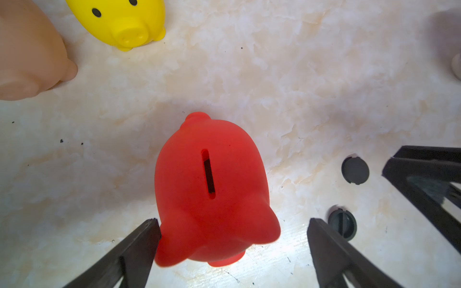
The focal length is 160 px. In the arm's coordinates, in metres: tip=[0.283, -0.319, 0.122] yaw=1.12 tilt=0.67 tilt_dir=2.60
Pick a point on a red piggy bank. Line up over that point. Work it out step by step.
Red piggy bank: pixel (211, 189)
Spot straight below the gripper: (231, 228)
Offset right in the picture ~ -0.013 m
Offset up in the picture ~ 0.020 m
Picture right, in the arm's axes = (cos(yaw), sin(yaw)) = (cos(1.12), sin(1.12)) = (0.436, 0.900)
Picture up, in the arm's axes = (-sin(yaw), cos(yaw)) = (-0.900, 0.436)
Move = offset right * picture right + offset up * picture up = -0.013 * (0.436, 0.900) + 0.020 * (-0.900, 0.436) = (-0.024, -0.003) m
Goal = tip + move = (0.283, -0.319) + (-0.024, -0.003) = (0.259, -0.322) m
Distance to move = sqrt((-0.024)**2 + (-0.003)**2) = 0.024 m
Lined up before moving (within 0.02 m)? 0.024 >= 0.02, so no
